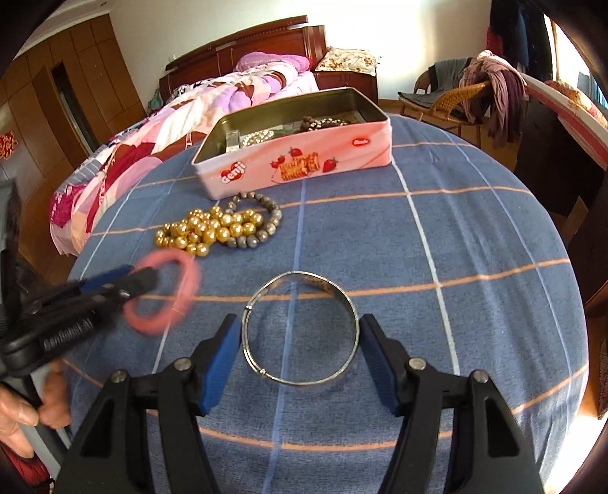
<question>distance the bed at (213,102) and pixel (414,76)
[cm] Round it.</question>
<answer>about 201 cm</answer>
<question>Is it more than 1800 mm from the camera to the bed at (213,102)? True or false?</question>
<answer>false</answer>
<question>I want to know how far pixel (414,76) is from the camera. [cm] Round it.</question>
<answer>about 150 cm</answer>
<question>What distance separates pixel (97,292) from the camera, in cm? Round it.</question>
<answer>about 10 cm</answer>
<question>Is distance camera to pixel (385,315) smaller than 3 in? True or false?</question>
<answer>false</answer>
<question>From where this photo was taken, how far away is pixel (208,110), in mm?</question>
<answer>about 703 mm</answer>
